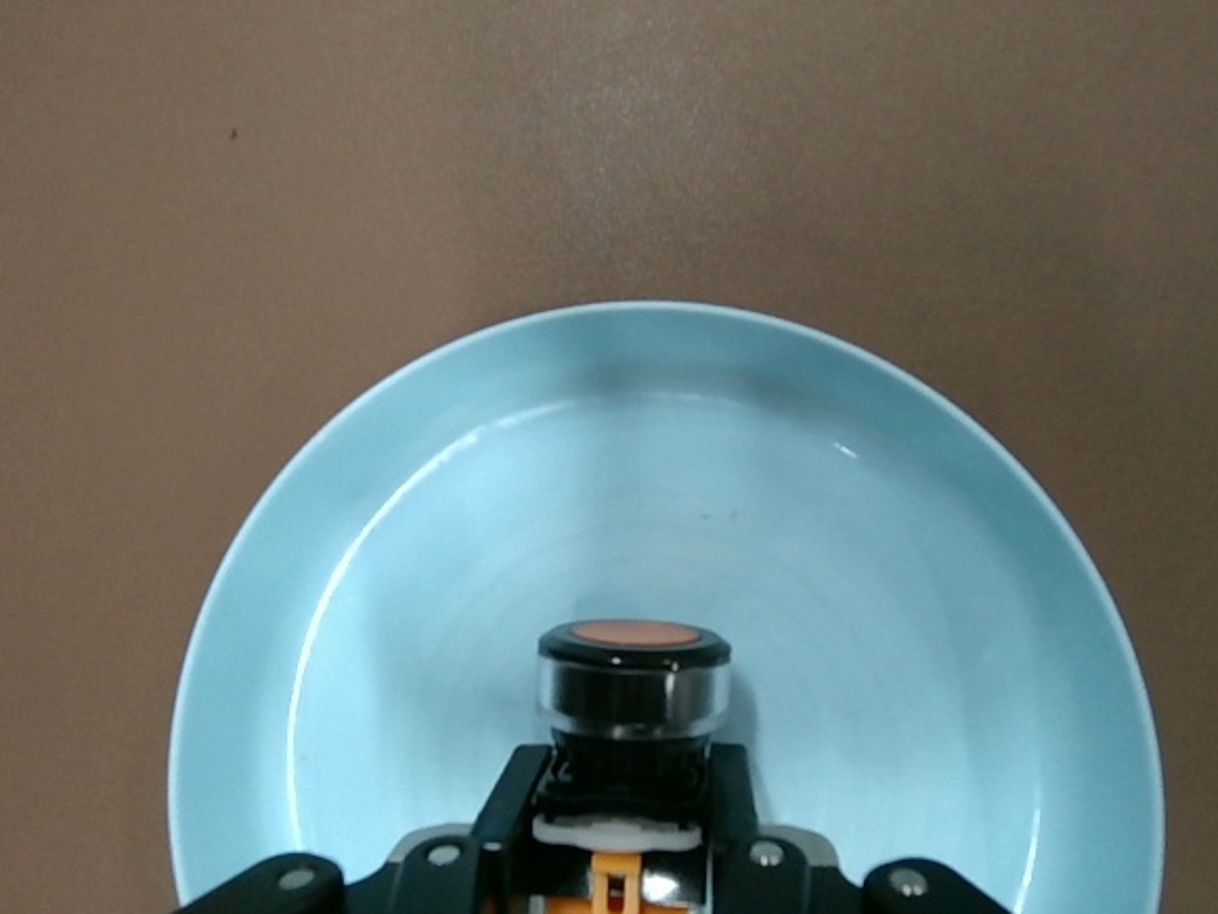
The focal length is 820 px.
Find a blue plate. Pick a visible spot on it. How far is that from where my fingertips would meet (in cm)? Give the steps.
Where the fingertips would meet: pixel (626, 819), depth ≈ 16.4 cm
Blue plate: pixel (724, 470), depth ≈ 16.3 cm
Ahead = object depth − fingertip depth = 16.3 − 16.4 = -0.1 cm
Right of the fingertips ≈ 2.0 cm
Down from the fingertips ≈ -7.1 cm
Distance = √(ahead² + right² + down²) = √((-0.1)² + 2.0² + (-7.1)²) = 7.4 cm
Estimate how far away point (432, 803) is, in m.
0.167
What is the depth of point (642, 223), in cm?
17.5
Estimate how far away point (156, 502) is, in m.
0.185
